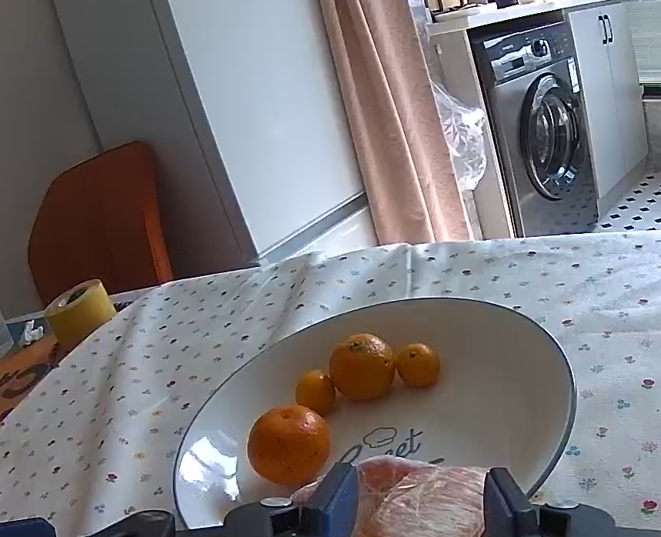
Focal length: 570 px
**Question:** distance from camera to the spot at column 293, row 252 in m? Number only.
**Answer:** 1.180

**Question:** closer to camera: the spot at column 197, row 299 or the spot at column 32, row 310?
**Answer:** spot at column 197, row 299

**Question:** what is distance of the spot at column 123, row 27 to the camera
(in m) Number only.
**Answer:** 1.080

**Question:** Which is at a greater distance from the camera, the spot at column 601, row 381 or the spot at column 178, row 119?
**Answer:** spot at column 178, row 119

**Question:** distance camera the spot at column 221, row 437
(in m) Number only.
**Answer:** 0.312

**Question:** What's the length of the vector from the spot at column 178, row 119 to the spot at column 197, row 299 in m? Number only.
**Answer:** 0.616

